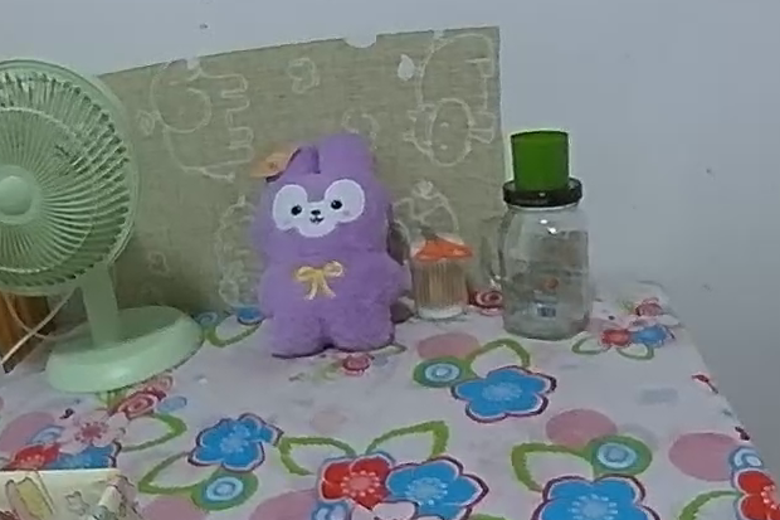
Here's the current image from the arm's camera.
(1) Suppose a robot labels objects in order along a horizontal pass, and the green desk fan gets an earlier label than the purple plush toy. Did it start at the right or left?
Solution: left
(2) After mirroring the image top-to-bottom, is the green desk fan on the right or left side?
Solution: left
(3) A scanner reads this picture one horizontal line at a time, beginning with the top line. Which of the purple plush toy or the green desk fan does it reach first?
Solution: the green desk fan
(4) Using the usual image convention with the origin at the top-left corner, which has a greater row index: the green desk fan or the purple plush toy?
Solution: the purple plush toy
